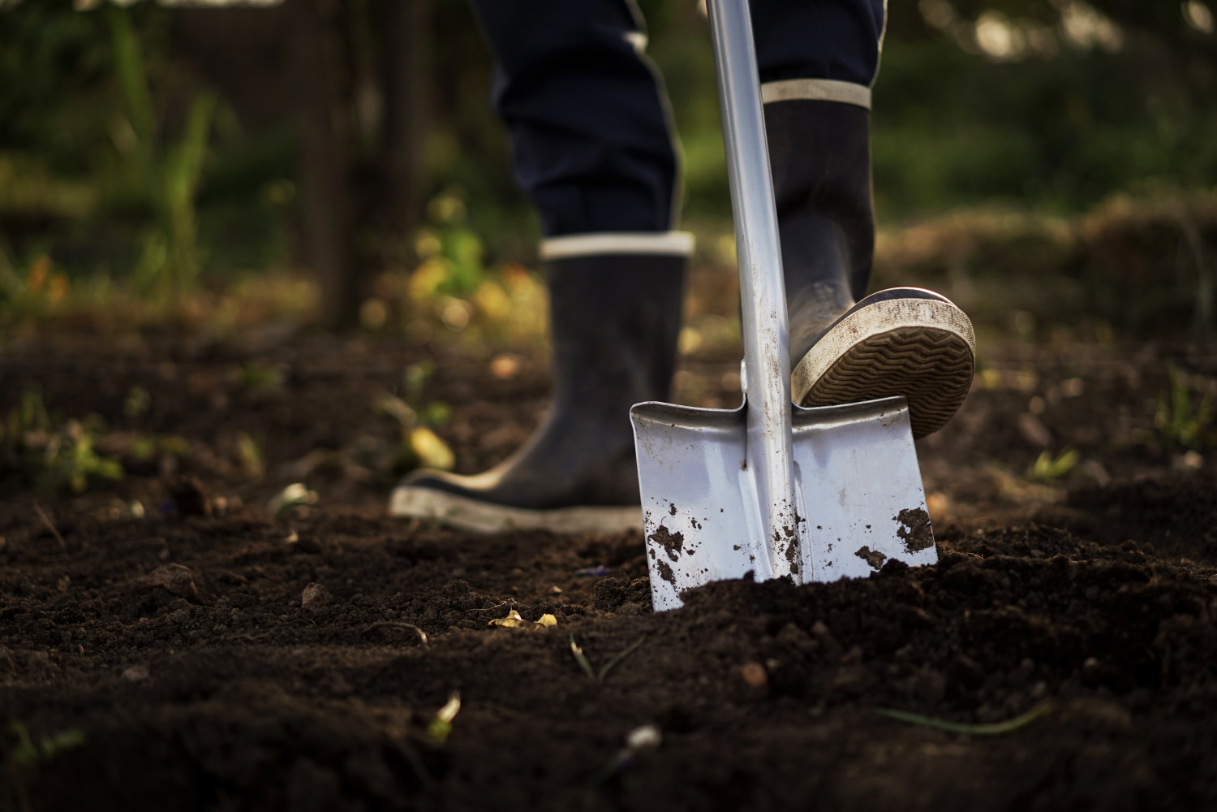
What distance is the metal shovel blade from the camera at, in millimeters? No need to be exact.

984

